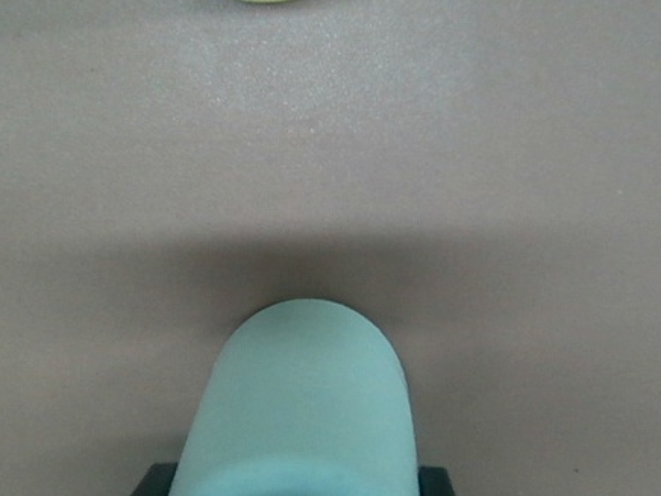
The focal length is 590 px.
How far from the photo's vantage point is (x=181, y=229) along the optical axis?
18.5 centimetres

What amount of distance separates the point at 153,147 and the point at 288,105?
0.141 ft

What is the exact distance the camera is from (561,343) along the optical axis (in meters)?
0.189

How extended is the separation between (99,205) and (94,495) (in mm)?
99

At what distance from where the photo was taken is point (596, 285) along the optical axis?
7.33 inches

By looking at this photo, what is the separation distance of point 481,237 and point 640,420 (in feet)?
0.278

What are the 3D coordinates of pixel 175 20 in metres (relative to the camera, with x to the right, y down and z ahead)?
(-0.046, -0.067, 0.177)

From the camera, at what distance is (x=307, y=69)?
0.178 meters

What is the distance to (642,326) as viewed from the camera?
18.8cm

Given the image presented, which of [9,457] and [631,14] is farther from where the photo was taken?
[9,457]

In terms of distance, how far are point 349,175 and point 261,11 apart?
0.054 meters

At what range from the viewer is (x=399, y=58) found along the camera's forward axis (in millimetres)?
177

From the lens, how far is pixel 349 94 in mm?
179

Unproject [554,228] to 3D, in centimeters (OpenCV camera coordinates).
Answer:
(7.0, -0.6, 18.4)

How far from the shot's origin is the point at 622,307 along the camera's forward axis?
187 millimetres

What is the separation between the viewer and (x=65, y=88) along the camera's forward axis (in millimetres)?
179

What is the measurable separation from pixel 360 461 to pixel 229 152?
10.4 centimetres

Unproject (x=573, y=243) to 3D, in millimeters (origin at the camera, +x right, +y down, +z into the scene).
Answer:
(77, -1, 184)

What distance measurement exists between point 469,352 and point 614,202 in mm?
66
